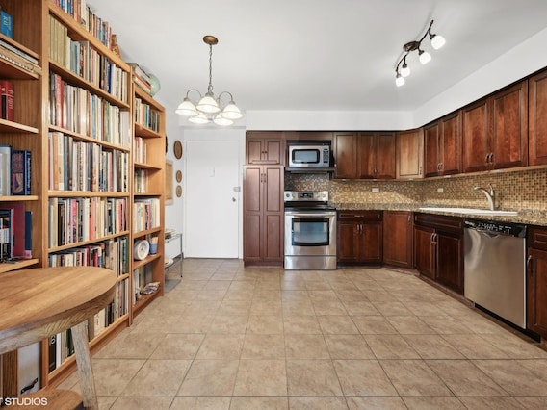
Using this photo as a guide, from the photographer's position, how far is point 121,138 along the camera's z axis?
205cm

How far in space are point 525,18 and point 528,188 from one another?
150 centimetres

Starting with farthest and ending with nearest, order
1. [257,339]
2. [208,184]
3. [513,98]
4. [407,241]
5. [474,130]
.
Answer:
[208,184] > [407,241] > [474,130] > [513,98] > [257,339]

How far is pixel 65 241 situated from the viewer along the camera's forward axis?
1533 mm

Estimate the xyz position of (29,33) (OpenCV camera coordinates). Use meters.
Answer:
(-1.23, -0.87, 1.33)

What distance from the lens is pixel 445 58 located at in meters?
2.58

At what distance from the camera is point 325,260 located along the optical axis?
3792mm

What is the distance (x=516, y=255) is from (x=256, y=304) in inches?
87.0

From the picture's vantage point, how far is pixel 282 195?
155 inches

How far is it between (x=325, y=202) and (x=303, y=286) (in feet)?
5.10

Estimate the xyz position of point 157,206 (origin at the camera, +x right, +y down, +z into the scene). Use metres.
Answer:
(-1.17, 0.01, 2.65)

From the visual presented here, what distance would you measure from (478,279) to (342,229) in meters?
1.76

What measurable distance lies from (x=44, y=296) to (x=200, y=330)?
1.43 metres

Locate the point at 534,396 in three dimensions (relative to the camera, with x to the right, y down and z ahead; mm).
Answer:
(1400, 1023, 1376)

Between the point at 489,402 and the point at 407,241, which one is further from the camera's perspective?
the point at 407,241

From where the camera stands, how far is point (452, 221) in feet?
9.02

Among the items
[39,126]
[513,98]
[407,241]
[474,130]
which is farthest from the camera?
[407,241]

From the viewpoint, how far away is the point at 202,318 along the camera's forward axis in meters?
2.27

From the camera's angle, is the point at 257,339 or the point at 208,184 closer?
the point at 257,339

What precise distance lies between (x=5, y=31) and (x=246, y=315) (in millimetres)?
2363

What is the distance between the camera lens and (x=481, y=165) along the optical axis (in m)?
2.71

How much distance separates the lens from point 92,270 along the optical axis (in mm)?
1096
